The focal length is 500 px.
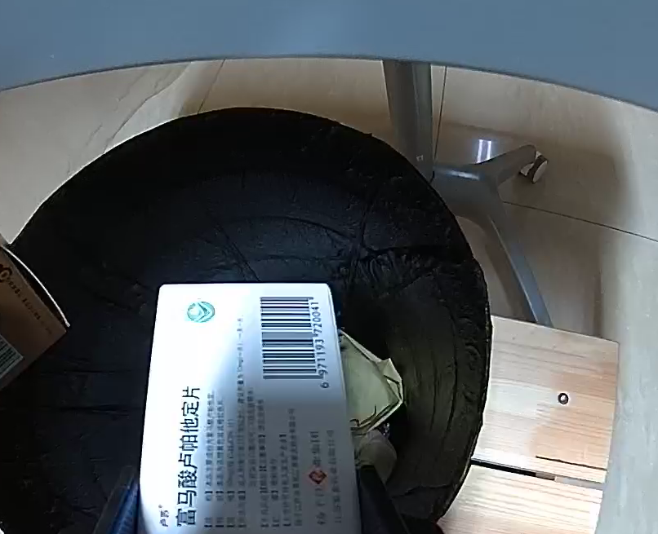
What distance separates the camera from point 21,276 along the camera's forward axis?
13.6 cm

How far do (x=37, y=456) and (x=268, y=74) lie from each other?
1070mm

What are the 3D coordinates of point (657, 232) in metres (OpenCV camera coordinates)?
(0.675, -0.103, 0.873)

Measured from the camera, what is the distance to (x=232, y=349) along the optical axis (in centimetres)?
12.6

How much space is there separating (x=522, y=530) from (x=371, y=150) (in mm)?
309

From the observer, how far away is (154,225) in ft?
0.849

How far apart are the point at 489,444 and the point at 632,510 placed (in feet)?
1.825

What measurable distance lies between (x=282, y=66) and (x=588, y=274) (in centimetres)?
79.8

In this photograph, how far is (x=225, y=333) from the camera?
130 mm

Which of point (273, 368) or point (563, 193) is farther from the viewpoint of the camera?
point (563, 193)

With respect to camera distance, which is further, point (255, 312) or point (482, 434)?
point (482, 434)

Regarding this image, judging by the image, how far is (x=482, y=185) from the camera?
0.852 metres

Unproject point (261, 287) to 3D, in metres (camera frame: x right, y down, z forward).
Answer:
(-0.019, 0.006, 0.142)

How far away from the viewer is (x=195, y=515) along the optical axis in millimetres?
95

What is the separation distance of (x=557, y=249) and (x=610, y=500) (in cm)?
45.6

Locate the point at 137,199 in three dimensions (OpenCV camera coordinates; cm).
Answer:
(-9.8, -3.8, 24.9)

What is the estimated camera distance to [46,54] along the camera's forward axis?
0.079 metres

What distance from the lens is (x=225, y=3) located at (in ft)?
0.217

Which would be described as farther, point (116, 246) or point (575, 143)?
point (575, 143)

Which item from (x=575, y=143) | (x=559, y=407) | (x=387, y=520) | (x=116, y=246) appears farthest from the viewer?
(x=575, y=143)

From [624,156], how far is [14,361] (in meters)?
1.147

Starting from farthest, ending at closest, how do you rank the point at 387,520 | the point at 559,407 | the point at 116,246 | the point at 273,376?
the point at 559,407
the point at 116,246
the point at 273,376
the point at 387,520

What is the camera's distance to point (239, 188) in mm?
247
